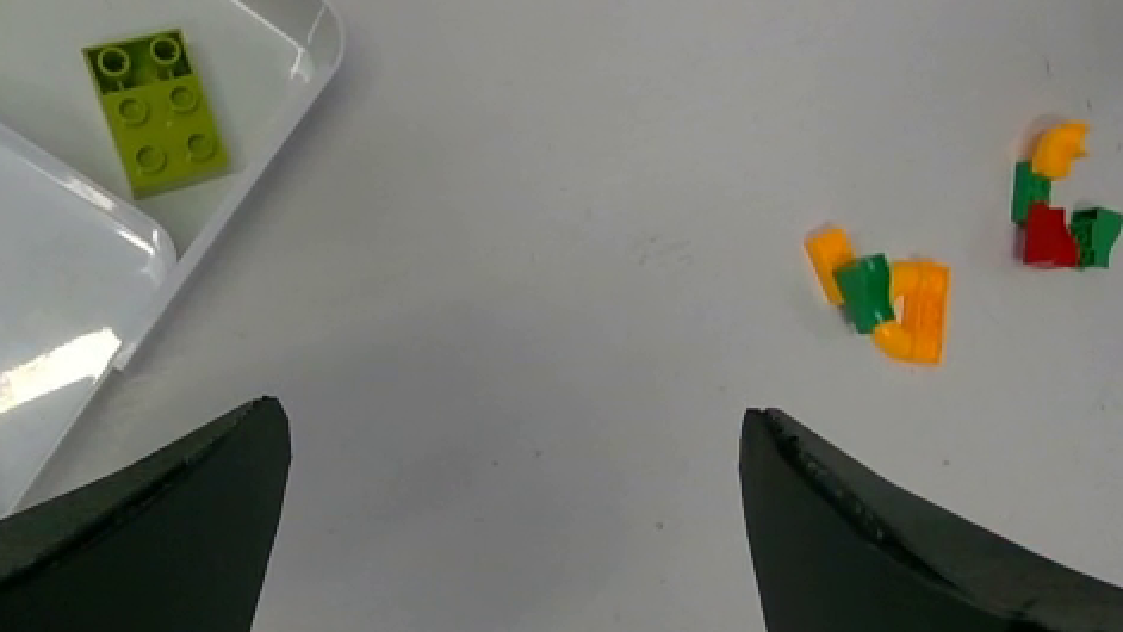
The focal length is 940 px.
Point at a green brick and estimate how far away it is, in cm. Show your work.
Location: (160, 120)
Edge pixels: (133, 39), (182, 183)
Apparent size = √((182 − 133)² + (183 − 39)²) = 152 px
True size ≈ 5.1 cm
Depth = focal length × true size ÷ apparent size = 940 × 5.1 ÷ 152 = 31.5 cm
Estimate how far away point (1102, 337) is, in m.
0.495
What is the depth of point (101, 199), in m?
0.306
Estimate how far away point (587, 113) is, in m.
0.385
